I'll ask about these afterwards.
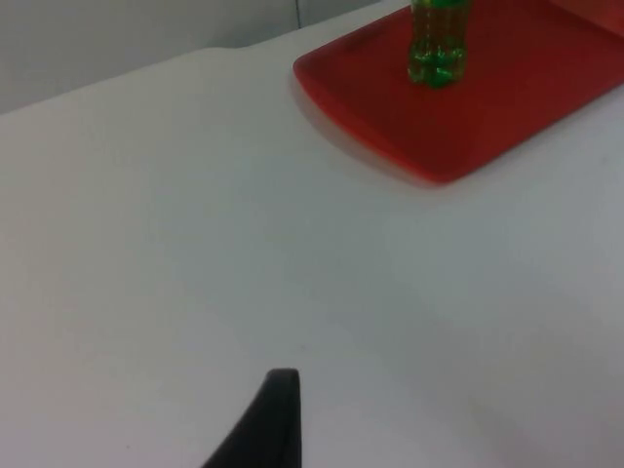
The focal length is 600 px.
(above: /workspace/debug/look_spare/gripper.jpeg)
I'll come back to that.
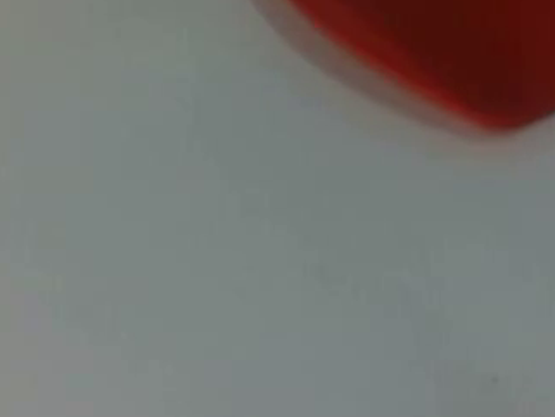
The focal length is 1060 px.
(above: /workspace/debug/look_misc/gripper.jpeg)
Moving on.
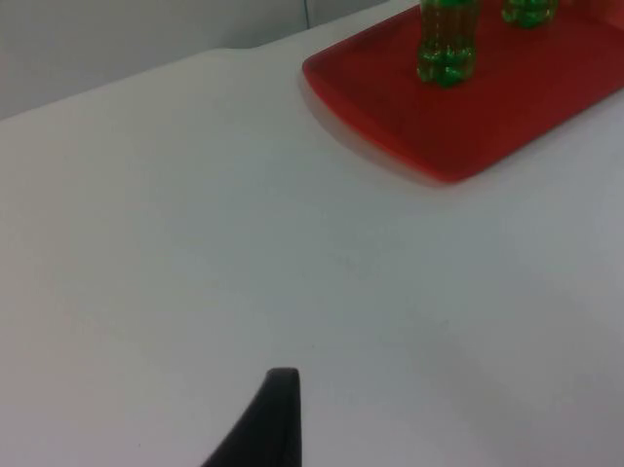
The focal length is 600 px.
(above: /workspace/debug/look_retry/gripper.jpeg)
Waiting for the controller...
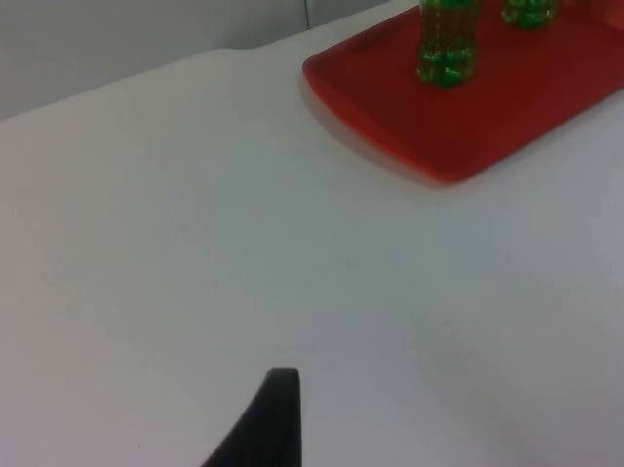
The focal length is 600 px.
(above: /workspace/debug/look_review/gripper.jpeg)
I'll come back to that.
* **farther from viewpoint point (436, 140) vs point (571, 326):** Point (436, 140).
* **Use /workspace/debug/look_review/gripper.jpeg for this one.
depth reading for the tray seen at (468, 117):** 0.61 meters.
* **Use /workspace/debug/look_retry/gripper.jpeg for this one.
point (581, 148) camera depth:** 0.57 meters.
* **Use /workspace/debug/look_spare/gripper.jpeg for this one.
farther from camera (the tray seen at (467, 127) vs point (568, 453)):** The tray seen at (467, 127).
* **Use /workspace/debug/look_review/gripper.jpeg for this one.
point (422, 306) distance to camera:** 0.47 meters.
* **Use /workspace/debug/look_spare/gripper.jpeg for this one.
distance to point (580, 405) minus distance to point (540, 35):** -0.29 meters.
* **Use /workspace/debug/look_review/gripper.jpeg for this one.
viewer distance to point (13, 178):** 0.62 meters.
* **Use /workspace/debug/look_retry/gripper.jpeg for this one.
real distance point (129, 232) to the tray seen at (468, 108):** 0.36 meters.
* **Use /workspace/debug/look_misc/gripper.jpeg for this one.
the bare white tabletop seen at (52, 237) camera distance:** 0.54 meters.
